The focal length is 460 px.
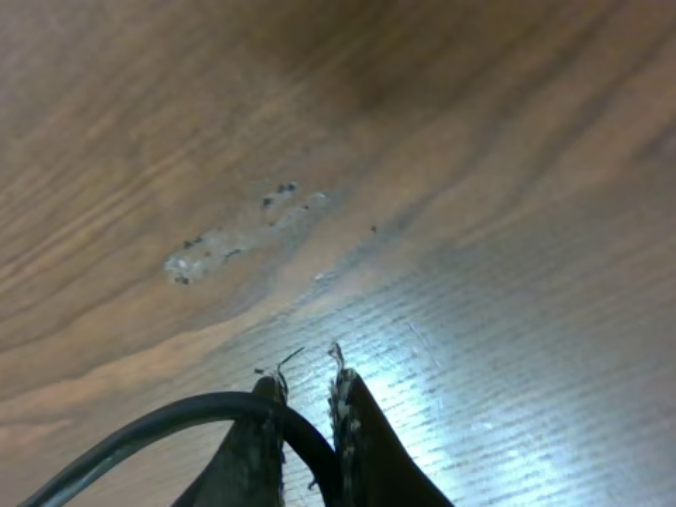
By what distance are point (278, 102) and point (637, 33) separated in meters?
0.13

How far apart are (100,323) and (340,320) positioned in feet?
0.39

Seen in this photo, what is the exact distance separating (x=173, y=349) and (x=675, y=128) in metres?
0.22

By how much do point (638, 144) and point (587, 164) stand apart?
1.7 cm

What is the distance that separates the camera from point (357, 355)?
202 mm

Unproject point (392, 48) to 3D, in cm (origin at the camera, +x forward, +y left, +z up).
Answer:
(17.2, -2.0, 7.6)

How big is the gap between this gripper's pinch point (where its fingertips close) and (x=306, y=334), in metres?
0.11

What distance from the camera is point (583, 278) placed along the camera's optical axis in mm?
181

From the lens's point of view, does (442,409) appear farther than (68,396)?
No

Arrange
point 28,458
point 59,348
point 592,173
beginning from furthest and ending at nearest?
point 28,458, point 59,348, point 592,173

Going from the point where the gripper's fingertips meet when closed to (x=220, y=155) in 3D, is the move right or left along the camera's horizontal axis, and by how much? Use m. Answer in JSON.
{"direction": "left", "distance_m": 0.043}

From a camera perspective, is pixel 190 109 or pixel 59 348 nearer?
pixel 190 109

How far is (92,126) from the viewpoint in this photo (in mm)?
196

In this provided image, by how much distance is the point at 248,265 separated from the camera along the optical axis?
0.656ft

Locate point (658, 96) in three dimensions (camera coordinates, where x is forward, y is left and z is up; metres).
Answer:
(0.164, -0.109, 0.054)

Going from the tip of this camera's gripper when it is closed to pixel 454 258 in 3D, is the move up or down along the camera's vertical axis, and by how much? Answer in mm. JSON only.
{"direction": "up", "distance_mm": 32}

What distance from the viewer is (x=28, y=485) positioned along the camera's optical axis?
25.1 centimetres

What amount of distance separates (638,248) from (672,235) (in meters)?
0.01

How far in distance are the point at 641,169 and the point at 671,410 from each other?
0.10 meters

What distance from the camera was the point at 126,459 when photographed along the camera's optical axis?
0.773 ft

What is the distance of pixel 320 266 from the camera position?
0.641 ft

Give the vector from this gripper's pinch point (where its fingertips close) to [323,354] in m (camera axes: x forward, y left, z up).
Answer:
(0.109, 0.000, -0.010)

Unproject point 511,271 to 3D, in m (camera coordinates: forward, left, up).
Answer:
(0.184, -0.068, -0.007)

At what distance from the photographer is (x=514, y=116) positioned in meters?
0.17

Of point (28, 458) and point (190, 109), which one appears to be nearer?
point (190, 109)

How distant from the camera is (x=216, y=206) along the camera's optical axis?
7.71 inches

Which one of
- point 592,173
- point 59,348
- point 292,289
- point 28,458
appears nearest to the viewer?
point 592,173
